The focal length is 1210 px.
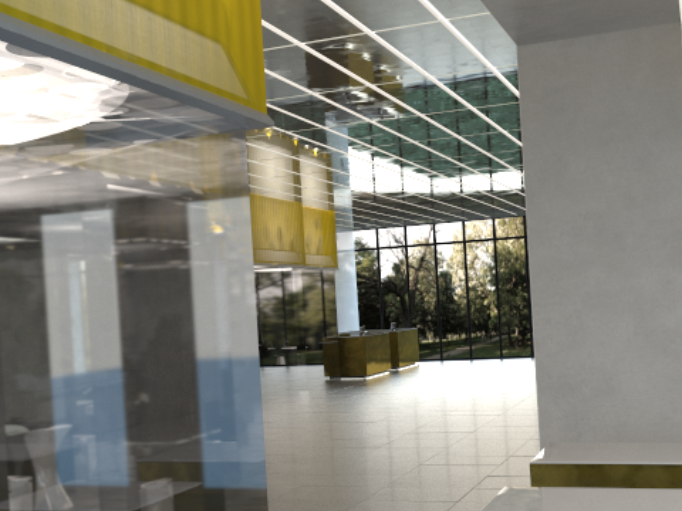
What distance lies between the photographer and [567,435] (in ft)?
46.5

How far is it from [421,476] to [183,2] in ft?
41.8

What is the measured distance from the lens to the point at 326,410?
30.9m

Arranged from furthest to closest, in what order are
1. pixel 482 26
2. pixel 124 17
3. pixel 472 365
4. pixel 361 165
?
pixel 472 365 → pixel 361 165 → pixel 482 26 → pixel 124 17

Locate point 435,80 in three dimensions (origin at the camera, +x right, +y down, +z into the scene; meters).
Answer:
(1.34, -2.65, 19.53)

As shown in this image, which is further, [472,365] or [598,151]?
[472,365]

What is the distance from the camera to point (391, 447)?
73.9 ft

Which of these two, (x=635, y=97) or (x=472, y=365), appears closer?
(x=635, y=97)

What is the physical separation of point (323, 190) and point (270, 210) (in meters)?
1.60

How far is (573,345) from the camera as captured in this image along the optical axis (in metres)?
14.2

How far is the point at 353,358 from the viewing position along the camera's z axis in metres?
44.0

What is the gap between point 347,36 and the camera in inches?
611

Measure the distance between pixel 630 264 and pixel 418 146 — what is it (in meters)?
13.4

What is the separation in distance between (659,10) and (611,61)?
3.08 feet

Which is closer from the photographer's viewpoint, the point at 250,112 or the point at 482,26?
the point at 250,112

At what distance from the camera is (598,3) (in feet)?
41.7

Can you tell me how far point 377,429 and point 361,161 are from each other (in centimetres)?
653

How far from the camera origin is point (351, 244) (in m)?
54.8

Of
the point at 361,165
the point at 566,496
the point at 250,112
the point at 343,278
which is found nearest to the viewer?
the point at 250,112

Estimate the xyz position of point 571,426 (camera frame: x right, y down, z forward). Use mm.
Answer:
(2424, 1892, 14178)

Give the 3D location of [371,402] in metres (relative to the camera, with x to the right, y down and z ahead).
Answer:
(0.72, 3.90, 33.11)

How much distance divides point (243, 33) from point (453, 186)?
29662 millimetres

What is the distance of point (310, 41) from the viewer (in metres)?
15.6
